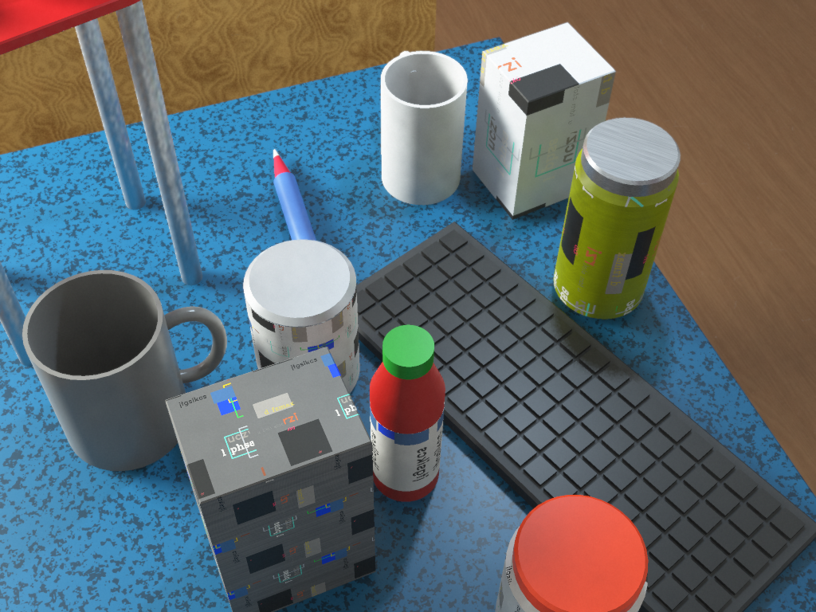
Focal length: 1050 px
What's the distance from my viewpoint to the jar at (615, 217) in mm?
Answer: Approximately 714 millimeters
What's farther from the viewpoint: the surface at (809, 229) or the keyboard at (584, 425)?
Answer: The surface at (809, 229)
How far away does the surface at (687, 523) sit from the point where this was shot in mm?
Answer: Approximately 686 millimeters
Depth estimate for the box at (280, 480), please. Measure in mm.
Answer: Approximately 542 millimeters
